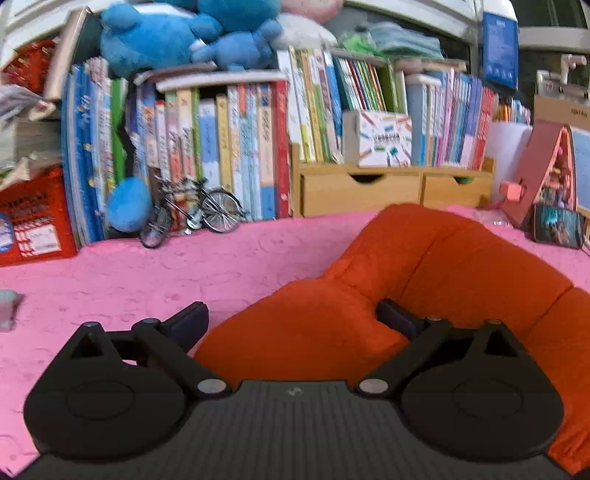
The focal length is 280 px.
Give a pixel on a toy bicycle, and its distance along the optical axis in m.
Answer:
[195,210], 0.393 m

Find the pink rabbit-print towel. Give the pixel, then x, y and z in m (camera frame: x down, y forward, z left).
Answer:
(155, 280), at (0.045, 0.277, 0.154)

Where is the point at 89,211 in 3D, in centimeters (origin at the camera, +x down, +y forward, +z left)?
(-4.2, 33.2, 31.0)

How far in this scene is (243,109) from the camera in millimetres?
386

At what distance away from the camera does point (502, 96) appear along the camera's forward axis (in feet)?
1.495

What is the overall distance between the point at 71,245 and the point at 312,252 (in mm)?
360

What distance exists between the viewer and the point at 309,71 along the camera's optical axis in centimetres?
41.6

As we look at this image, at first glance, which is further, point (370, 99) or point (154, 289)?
point (370, 99)

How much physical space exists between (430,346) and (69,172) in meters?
0.448

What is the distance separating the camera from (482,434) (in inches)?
1.38

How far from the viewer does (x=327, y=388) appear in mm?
60

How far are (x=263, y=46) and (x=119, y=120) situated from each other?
0.248 metres

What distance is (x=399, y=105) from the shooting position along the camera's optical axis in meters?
0.467

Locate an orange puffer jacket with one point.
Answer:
(435, 266)

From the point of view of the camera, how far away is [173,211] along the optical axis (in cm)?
38.2

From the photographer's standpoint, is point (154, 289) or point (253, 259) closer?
point (154, 289)

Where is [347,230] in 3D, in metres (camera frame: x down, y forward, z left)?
(-0.013, 0.402, -0.078)

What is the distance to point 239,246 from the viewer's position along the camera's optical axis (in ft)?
1.174

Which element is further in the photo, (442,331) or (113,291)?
(113,291)

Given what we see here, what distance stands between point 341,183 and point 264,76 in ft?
0.675
